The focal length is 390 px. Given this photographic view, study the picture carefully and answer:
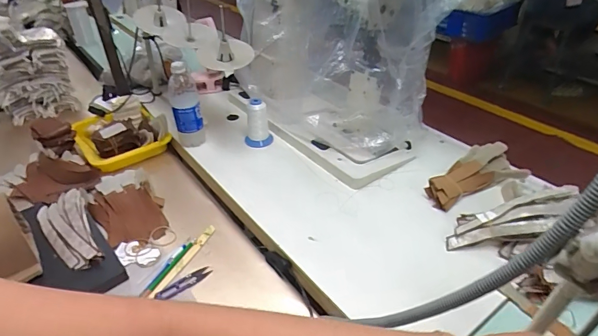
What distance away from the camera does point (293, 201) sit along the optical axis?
870 mm

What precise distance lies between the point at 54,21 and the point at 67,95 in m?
0.794

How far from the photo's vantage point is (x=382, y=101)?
88.5cm

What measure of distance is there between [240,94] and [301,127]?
26.6 cm

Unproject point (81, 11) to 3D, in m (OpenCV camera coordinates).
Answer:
(-0.837, -0.601, 1.496)

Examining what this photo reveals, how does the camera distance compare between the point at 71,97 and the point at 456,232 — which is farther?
the point at 71,97

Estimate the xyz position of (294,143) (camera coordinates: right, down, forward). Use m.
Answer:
(-0.012, -0.060, 0.937)

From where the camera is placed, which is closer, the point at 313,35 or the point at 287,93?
the point at 313,35

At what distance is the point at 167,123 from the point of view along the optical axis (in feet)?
3.130

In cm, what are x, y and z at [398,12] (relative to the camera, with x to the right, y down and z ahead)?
(21.4, -33.5, 83.6)

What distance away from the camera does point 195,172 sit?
0.921 m

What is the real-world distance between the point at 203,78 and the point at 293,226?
586mm

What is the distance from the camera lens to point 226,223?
797 millimetres

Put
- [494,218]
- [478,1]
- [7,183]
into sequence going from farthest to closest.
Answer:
[478,1], [7,183], [494,218]

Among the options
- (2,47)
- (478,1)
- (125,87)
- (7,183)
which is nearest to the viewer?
(2,47)

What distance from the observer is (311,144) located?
0.904 meters

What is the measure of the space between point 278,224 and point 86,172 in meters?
0.452

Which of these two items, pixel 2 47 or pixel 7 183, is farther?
pixel 7 183

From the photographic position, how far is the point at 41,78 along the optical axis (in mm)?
1097

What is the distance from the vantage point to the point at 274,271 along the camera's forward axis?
67.5 cm

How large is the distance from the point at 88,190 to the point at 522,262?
2.657ft

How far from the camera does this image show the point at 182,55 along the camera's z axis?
3.824 feet

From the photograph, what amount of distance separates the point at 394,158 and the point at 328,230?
0.232m
